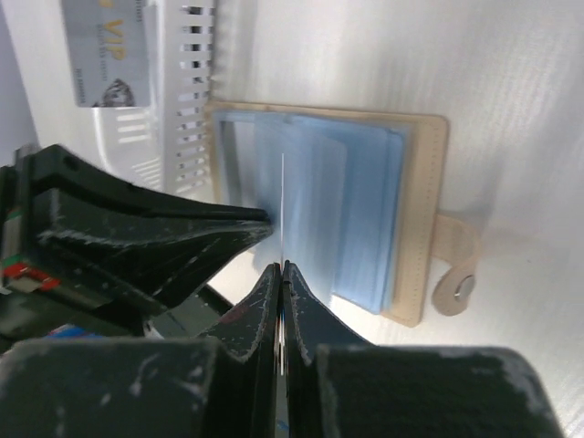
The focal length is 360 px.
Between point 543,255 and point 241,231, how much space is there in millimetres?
144

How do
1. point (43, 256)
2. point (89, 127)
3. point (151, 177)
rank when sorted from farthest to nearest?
point (89, 127), point (151, 177), point (43, 256)

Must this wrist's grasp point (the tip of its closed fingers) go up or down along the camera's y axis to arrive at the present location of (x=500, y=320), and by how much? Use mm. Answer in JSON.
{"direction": "down", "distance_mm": 22}

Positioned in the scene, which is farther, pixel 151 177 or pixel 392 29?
pixel 151 177

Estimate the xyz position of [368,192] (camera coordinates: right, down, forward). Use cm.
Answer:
(3.6, -1.4, 17.1)

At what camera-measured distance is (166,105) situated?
0.209 meters

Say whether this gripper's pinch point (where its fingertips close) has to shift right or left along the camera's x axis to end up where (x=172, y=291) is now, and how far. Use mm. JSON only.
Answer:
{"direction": "left", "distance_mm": 66}

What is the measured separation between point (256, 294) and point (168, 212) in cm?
9.9

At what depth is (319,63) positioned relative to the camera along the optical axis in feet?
0.563

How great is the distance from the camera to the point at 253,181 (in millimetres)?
235

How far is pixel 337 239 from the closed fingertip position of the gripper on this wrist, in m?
0.049

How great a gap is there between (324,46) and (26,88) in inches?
23.32

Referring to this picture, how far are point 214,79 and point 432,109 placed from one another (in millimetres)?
145

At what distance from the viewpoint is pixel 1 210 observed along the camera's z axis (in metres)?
0.144

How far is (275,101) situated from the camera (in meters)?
0.199

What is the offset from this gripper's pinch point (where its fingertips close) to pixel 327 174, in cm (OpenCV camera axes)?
(2.2, -4.4, 3.5)

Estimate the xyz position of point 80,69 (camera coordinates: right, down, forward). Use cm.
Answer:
(-14.9, -10.8, 25.0)

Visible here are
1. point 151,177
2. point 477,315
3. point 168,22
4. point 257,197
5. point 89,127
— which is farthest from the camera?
point 89,127

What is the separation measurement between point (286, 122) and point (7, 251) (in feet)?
0.453

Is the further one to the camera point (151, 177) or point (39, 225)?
point (151, 177)

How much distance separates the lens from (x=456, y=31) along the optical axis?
128mm

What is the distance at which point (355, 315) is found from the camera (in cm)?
20.7

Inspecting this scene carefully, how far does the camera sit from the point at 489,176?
135 millimetres

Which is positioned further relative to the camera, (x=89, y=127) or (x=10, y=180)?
(x=89, y=127)

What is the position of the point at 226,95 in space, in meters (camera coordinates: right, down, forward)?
(-0.041, -0.080, 0.226)

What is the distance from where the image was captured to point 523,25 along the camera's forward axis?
0.374 feet

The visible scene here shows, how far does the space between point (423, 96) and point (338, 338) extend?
0.110 metres
